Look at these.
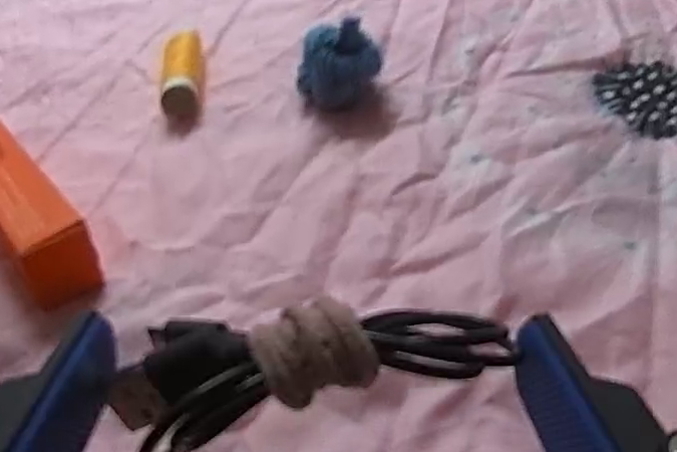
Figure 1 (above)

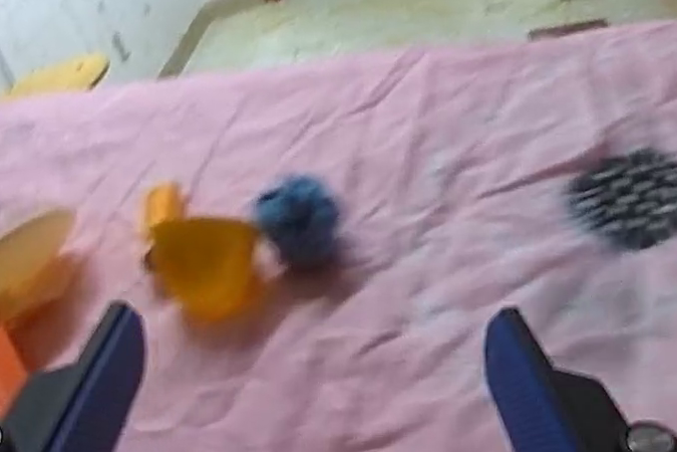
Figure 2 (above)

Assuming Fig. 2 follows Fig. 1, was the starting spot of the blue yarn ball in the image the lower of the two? No
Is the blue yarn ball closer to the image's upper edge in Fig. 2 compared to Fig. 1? No
